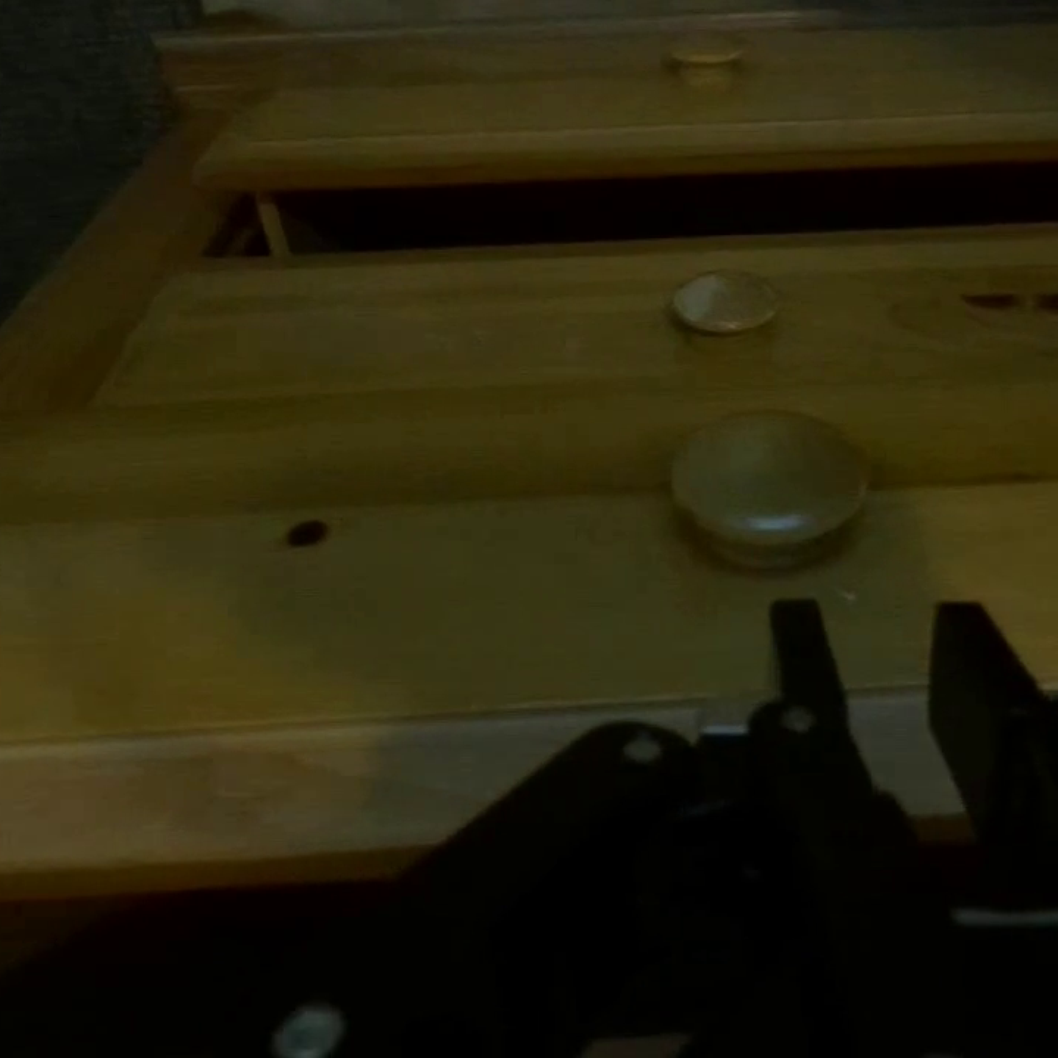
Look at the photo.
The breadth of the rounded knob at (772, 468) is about 4.3 cm.
